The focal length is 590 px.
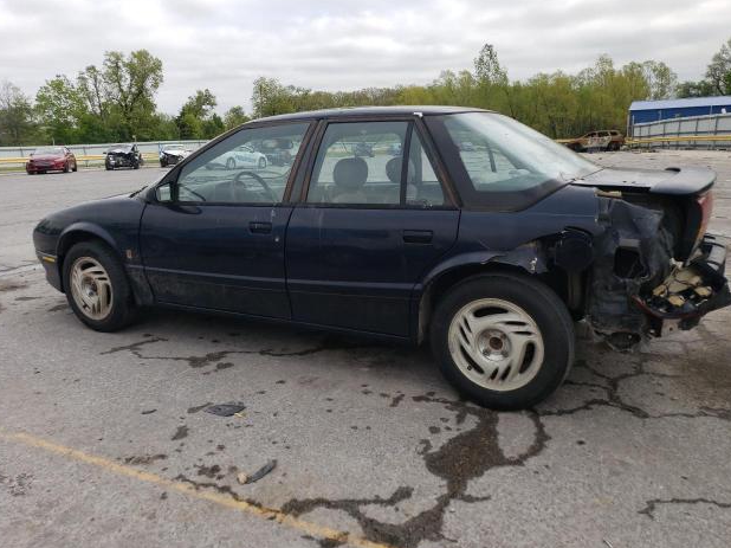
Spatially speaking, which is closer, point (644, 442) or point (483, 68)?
point (644, 442)

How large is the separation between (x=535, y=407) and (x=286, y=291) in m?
1.61

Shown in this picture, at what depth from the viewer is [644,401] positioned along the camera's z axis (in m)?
3.18

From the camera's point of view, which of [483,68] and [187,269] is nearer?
[187,269]

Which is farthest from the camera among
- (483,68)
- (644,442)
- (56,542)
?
(483,68)

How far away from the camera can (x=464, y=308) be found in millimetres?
3131

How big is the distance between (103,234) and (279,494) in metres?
2.74

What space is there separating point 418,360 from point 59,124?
252 ft

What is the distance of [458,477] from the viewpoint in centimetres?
252

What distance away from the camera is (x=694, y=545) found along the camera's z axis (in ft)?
6.81

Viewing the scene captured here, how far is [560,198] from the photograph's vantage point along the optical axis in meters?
3.01

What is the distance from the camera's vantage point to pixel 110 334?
4.52m

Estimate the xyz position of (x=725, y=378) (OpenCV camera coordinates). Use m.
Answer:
(2.13, 0.61, 3.45)

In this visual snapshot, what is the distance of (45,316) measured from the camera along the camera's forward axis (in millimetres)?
4997

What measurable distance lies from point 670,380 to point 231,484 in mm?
2566

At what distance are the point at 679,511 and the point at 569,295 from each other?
3.86ft

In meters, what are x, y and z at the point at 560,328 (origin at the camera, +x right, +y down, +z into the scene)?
(0.98, 0.27, 2.93)

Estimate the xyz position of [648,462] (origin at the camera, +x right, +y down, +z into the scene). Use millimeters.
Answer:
(1260, 836, 2598)

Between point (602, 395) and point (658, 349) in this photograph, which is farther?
point (658, 349)

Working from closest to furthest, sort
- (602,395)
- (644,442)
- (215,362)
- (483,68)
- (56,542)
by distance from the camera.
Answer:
(56,542) < (644,442) < (602,395) < (215,362) < (483,68)

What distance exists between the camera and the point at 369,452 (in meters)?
2.74

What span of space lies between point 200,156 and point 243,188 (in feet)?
1.53

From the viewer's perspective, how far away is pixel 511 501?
236 centimetres
